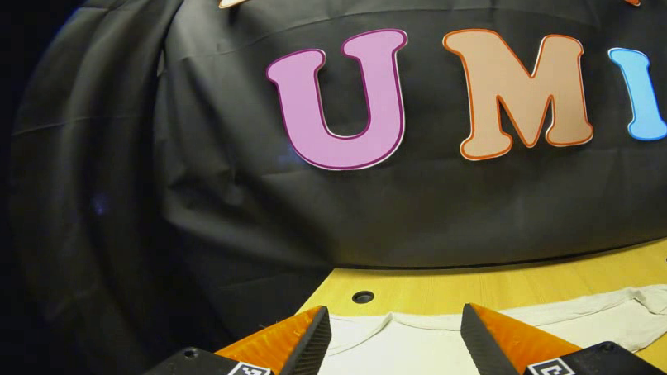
Which has the larger depth value, the spot at pixel <353, 104> or the trousers located at <416, 361>?
spot at pixel <353, 104>
Estimate the camera's range to the spot at pixel <543, 25>. (in metres) Digits only.
0.324
Work out how far the spot at pixel <560, 163> is from the camera's viewpoint. (in metres) Digits only.
0.410
Which is closer to where the photo was taken from, the spot at pixel <207, 326> or the spot at pixel <388, 342>?
spot at pixel <388, 342>
